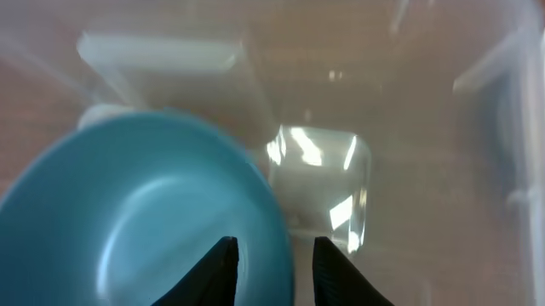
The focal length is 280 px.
- Lateral offset, tool tip to the blue bowl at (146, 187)?
1) right by 7.6 cm 2) left by 7.6 cm
- 2) left by 7.6 cm
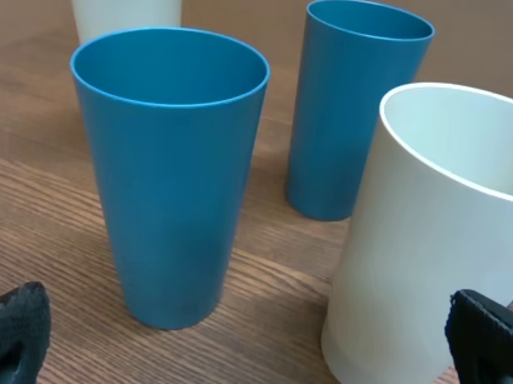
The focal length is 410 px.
- Lateral offset, tool tip to the blue cup at (172, 81)?
1) left by 4.7 cm 2) right by 4.7 cm
- 1) left by 4.7 cm
